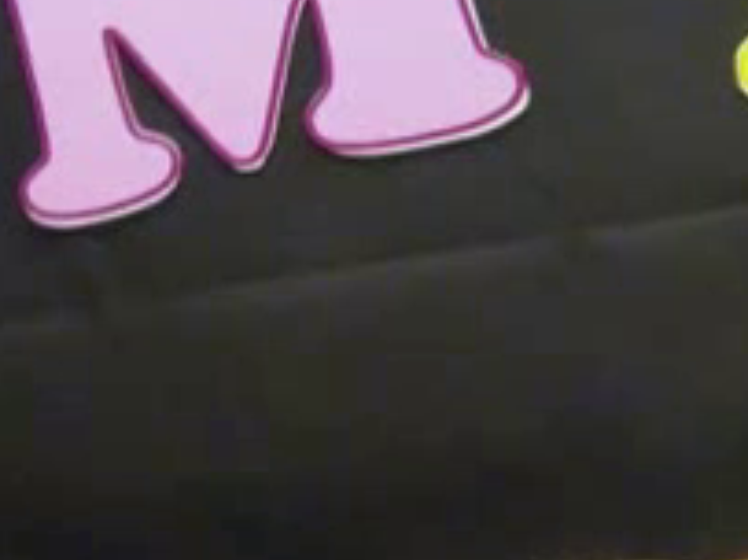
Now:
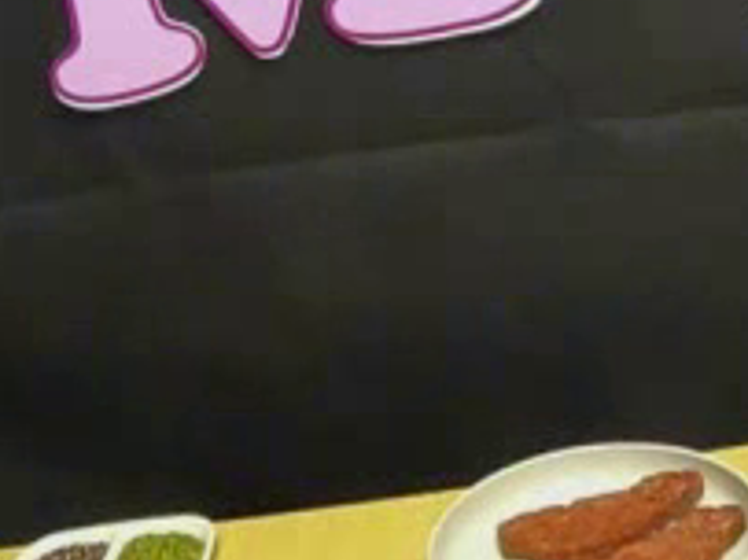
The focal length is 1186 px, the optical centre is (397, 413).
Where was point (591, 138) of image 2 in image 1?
[583, 247]
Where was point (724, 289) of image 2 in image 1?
[725, 400]
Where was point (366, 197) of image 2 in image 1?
[351, 311]
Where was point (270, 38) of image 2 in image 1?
[249, 149]
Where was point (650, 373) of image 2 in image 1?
[652, 491]
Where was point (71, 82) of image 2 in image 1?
[42, 198]
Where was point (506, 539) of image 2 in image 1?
out of view
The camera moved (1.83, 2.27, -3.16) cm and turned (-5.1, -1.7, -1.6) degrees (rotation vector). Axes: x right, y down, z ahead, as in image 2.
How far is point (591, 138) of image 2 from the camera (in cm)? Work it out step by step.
In image 1: (583, 247)
Lens distortion: too large to triangulate
Estimated depth: about 84.5 cm
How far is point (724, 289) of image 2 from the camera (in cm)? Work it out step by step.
In image 1: (725, 400)
Lens distortion: too large to triangulate
Estimated depth: about 89.5 cm
